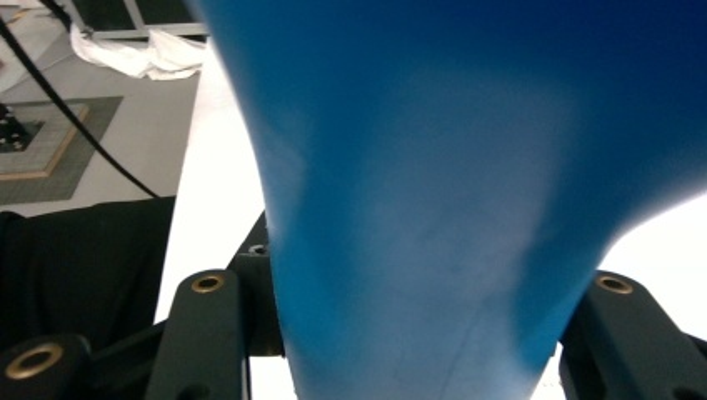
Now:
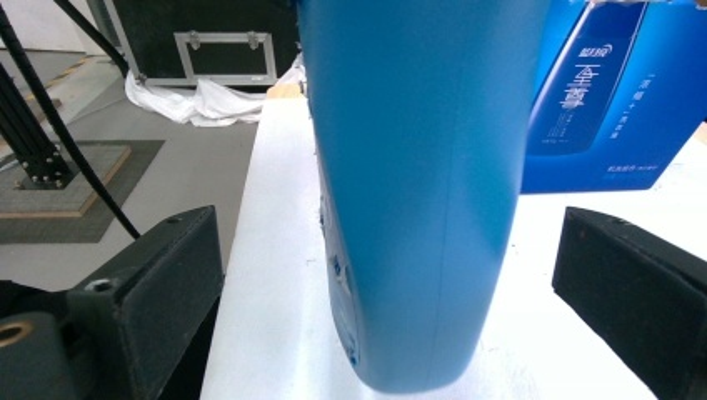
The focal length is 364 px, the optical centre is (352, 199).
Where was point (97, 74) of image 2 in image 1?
[38, 29]
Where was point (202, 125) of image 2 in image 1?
[160, 79]
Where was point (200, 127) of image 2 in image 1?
[159, 80]
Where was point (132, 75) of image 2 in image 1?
[77, 29]
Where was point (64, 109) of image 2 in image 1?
[8, 69]
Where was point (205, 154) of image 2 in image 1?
[167, 107]
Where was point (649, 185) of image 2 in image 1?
hidden
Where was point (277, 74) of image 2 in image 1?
hidden
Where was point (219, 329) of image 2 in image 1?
[177, 205]
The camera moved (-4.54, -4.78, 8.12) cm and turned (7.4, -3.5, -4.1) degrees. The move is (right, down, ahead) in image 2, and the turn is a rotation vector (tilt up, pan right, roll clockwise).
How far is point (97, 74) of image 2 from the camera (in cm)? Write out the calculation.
In image 1: (38, 29)
Lens distortion: small
Without the rotation = (38, 29) rotated by (-7.4, 3.5, 4.1) degrees = (99, 71)
Disparity in y = 71 - 74 = -3 px, too small to triangulate
Estimated depth ≈ 222.0 cm
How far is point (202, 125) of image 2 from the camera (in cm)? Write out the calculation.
In image 1: (160, 79)
Lens distortion: small
Without the rotation = (160, 79) rotated by (-7.4, 3.5, 4.1) degrees = (200, 120)
Disparity in y = 120 - 125 = -5 px, too small to triangulate
Estimated depth ≈ 175.8 cm
